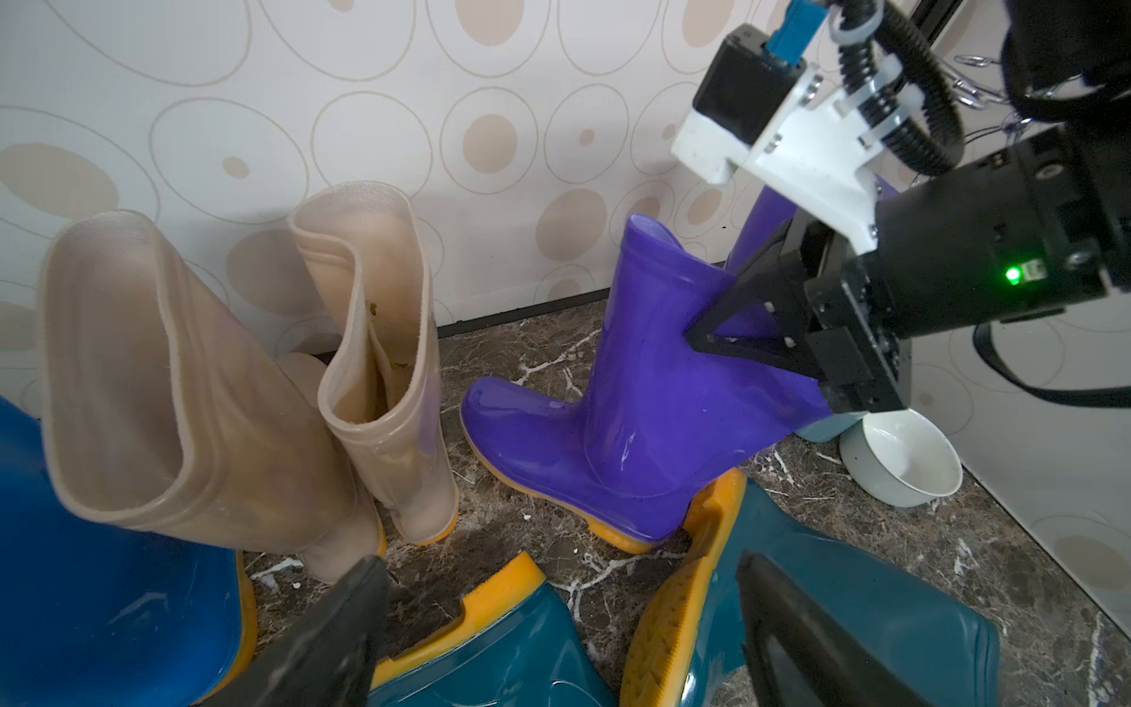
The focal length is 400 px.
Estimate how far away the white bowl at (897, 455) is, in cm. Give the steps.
Real size ≈ 11.8 cm
Edges: (865, 490), (939, 430)
Apparent size = √((939 − 865)² + (490 − 430)²) = 95 px
Distance = focal length × real size / apparent size = 400 × 11.8 / 95 = 49.7 cm
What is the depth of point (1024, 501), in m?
0.519
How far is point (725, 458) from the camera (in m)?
0.282
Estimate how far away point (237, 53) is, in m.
0.286
